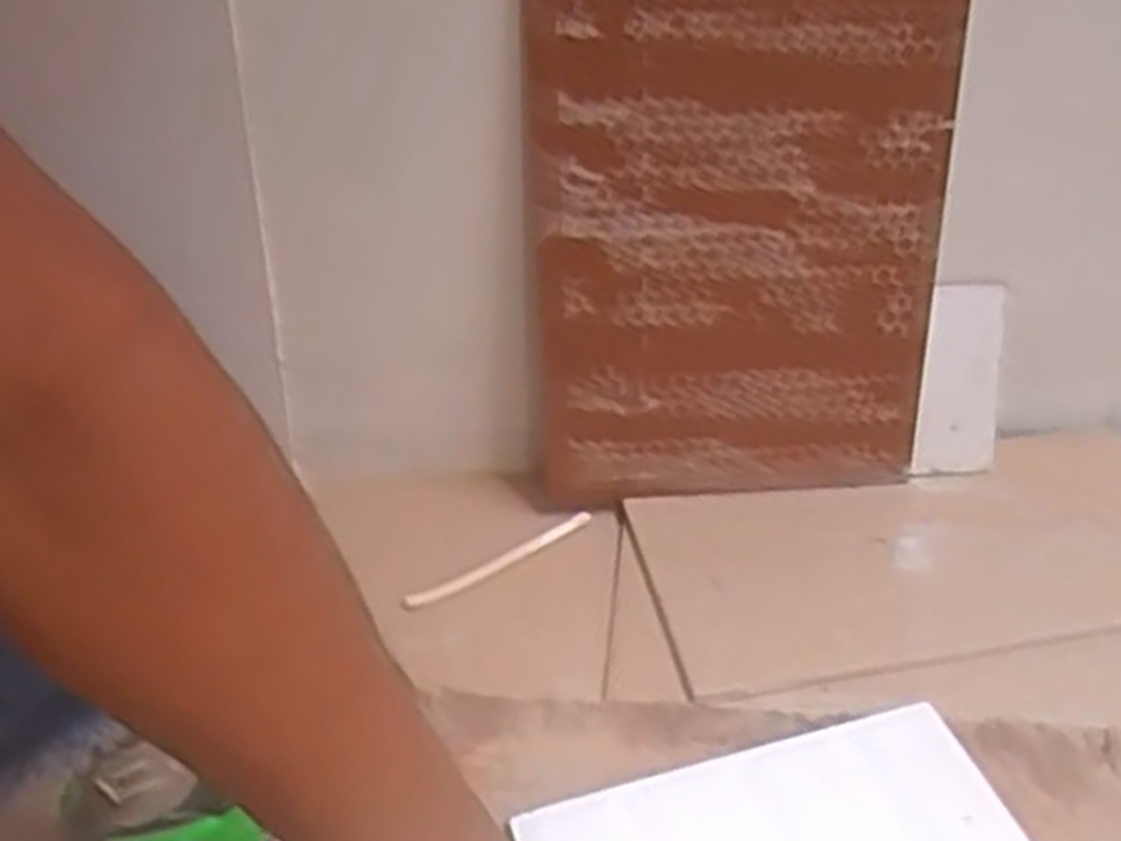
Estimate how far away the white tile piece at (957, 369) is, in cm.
85.3
